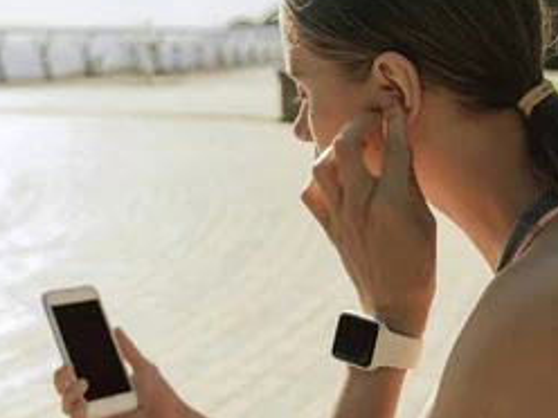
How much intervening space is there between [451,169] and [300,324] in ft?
13.9

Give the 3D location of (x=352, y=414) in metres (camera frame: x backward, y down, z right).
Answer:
(-1.47, 0.30, 0.11)

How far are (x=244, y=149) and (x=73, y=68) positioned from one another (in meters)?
20.3

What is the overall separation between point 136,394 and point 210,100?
19105 millimetres

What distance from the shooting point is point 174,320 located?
593 centimetres

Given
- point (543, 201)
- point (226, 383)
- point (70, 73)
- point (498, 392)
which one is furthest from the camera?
point (70, 73)

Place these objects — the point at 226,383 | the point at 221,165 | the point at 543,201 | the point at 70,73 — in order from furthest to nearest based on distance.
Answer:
the point at 70,73 > the point at 221,165 > the point at 226,383 > the point at 543,201

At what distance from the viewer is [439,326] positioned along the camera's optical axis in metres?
5.64

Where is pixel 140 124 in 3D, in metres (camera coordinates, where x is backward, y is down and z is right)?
(-16.09, -1.32, -2.15)

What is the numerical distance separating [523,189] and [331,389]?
10.8 feet

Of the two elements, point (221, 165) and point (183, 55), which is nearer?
point (221, 165)

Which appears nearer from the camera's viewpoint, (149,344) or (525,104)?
(525,104)

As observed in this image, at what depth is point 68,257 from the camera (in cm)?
747

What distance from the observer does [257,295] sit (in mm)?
6356

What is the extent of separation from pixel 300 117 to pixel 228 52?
40.6 metres

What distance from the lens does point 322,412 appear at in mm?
4477

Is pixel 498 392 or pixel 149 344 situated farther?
pixel 149 344

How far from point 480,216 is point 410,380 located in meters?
3.40

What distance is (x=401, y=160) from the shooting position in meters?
1.50

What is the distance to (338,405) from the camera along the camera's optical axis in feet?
4.92

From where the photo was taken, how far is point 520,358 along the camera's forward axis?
1260 mm

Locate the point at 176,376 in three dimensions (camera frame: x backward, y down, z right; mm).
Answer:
(-5043, 819, -499)

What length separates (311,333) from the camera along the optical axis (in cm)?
558
